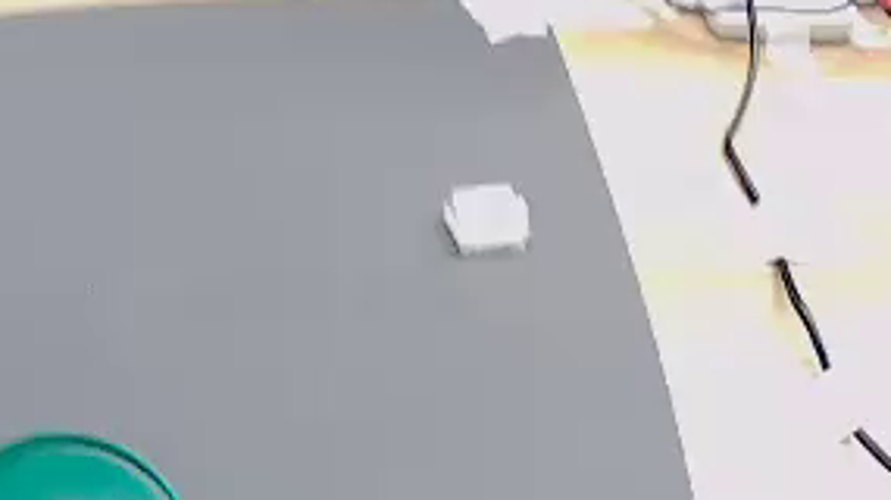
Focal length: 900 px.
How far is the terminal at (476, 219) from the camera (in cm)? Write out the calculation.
Physical size ≈ 3.1 cm
Endpoints: (442, 222), (526, 216)
Apparent size = √((526 − 442)² + (222 − 216)²) = 84 px
Depth = focal length × physical size / apparent size = 900 × 3.1 / 84 = 33.2 cm
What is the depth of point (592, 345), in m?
0.30
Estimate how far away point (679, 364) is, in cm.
29.3
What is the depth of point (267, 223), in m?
0.33
